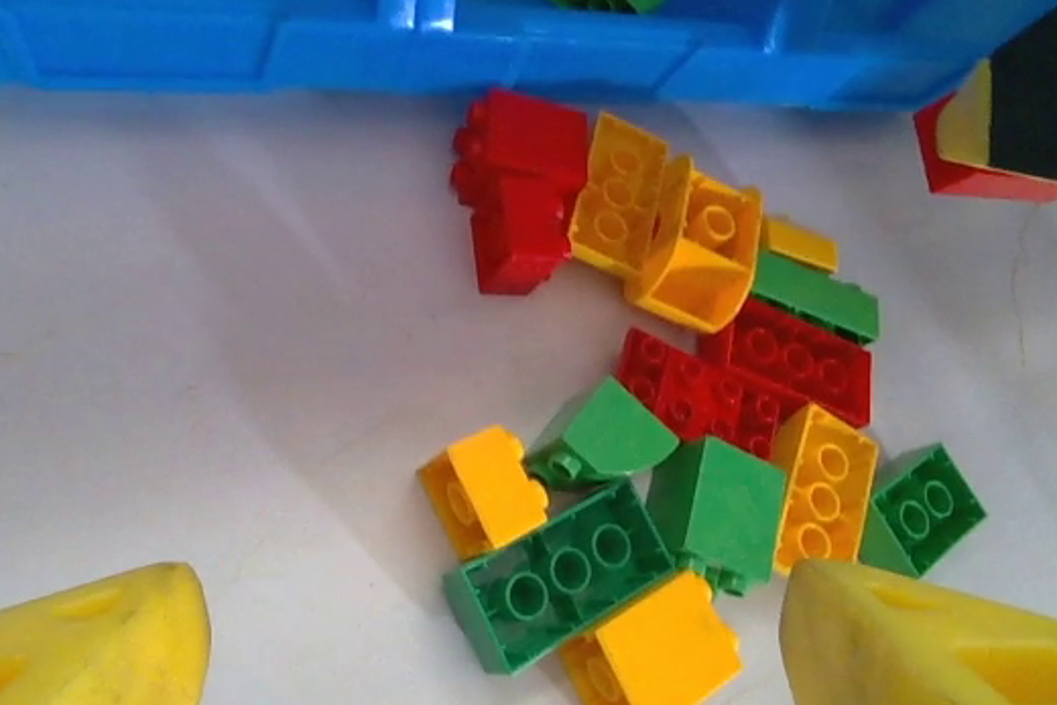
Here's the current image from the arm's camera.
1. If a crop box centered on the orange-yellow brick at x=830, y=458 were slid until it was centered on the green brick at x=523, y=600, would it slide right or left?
Left.
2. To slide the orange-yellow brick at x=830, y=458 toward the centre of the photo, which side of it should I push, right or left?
Right.
